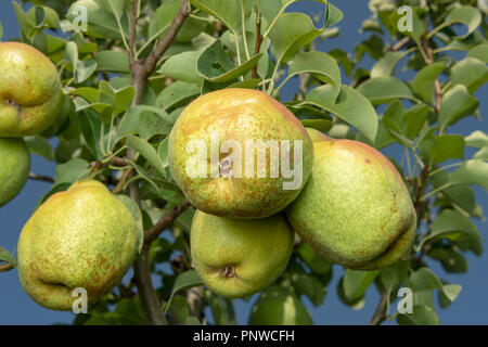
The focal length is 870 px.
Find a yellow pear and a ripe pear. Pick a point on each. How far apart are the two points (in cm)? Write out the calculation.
Yellow pear: pixel (76, 245), depth ~ 49.8 cm
Ripe pear: pixel (225, 165), depth ~ 43.1 cm
Difference in the image plane ~ 9.8 cm
Depth difference = 49.8 - 43.1 = 6.7 cm
Total distance = sqrt(difference in the image plane**2 + depth difference**2) = sqrt(9.8**2 + 6.7**2) = 11.9 cm
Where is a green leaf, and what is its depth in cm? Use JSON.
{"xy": [346, 107], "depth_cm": 52.5}
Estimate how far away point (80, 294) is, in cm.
51.3
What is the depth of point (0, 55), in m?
0.569
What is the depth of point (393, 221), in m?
0.466
